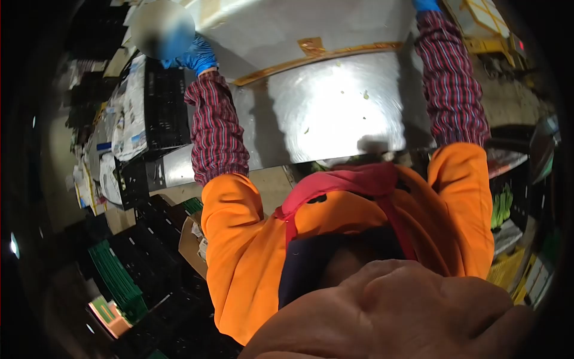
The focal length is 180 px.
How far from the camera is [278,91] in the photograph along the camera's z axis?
55.7cm

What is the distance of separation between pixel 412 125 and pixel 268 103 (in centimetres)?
48.6

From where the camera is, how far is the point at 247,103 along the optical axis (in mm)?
605

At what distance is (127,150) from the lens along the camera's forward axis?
23.61 inches

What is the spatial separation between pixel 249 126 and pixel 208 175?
1.251 ft

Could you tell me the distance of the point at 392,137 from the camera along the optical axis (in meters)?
0.470

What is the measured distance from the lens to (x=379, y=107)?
45.8 centimetres

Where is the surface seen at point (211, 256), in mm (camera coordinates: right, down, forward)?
(-103, 95, 225)

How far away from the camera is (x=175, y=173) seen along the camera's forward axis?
0.850 m

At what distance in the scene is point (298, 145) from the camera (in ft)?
1.909

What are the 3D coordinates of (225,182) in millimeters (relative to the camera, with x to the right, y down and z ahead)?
(-95, -8, 276)

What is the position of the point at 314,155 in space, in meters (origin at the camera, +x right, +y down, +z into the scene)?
(0.089, -0.102, 0.578)

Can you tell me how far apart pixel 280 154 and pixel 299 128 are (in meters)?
0.120

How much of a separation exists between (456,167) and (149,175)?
4.366 feet

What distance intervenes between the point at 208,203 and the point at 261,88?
49.5 cm

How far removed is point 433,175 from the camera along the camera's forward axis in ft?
0.696

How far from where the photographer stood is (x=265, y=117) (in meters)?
0.604
